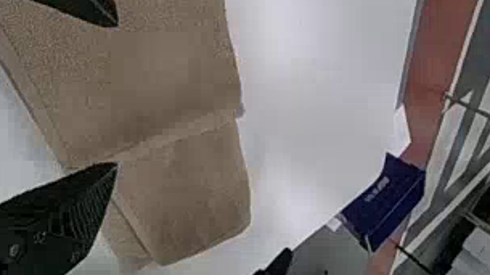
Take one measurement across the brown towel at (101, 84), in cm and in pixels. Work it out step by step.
Real size ≈ 18.0 cm
Edge pixels: (23, 98), (235, 62)
Size in pixels = √((235 - 23)² + (98 - 62)²) = 215 px
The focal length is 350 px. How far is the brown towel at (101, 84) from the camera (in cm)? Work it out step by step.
Distance from the camera = focal length × real size / size in pixels = 350 × 18.0 / 215 = 29.3 cm
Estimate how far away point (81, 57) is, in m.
0.259
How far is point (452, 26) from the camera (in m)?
2.671
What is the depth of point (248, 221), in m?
0.479
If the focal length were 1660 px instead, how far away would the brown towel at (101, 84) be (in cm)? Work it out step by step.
Distance from the camera = focal length × real size / size in pixels = 1660 × 18.0 / 215 = 139.0 cm
